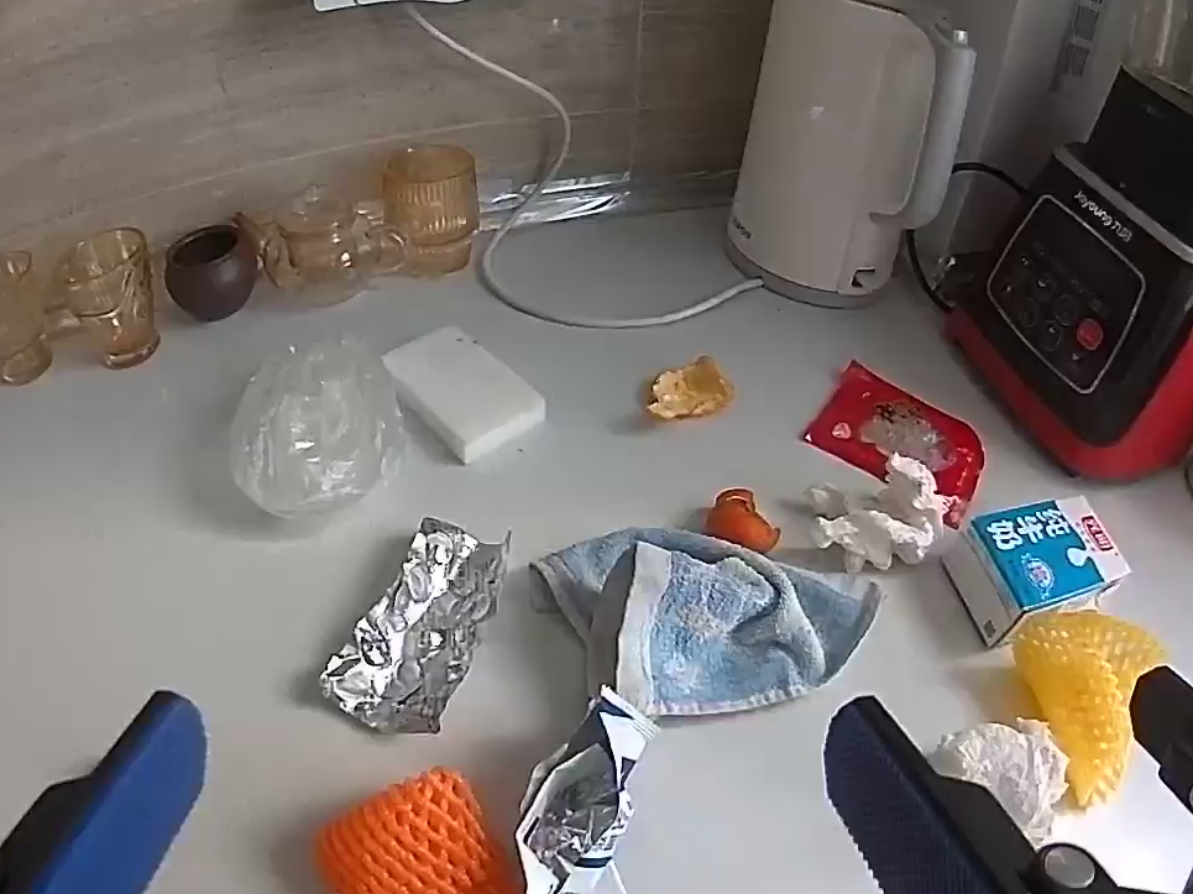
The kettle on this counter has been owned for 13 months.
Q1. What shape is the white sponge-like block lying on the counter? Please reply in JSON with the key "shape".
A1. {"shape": "rectangular block"}

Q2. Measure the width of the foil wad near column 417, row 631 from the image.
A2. Around 55 mm across.

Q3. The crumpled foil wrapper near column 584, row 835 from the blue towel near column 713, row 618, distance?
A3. Close to 119 mm.

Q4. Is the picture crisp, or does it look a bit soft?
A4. It looks a bit soft, with fine details slightly smeared.

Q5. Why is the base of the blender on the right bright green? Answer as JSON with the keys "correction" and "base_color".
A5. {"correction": "The blender's base is not green.", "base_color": "red and black"}

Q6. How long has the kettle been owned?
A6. 13 months

